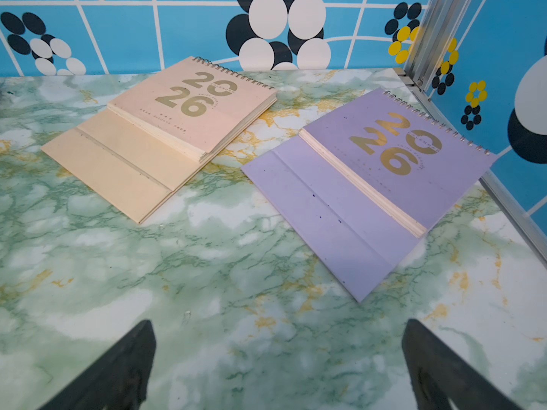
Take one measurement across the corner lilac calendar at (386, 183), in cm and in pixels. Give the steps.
Real size: about 15.4 cm
Opposite edges: (325, 115), (428, 230)
Apparent size = sqrt((428 - 325)^2 + (230 - 115)^2) = 154 px
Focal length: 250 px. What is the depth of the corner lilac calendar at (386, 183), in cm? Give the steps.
Depth = focal length * real size / apparent size = 250 * 15.4 / 154 = 25.0 cm
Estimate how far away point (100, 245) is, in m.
0.197
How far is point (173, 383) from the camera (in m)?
0.147
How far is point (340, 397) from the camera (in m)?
0.146
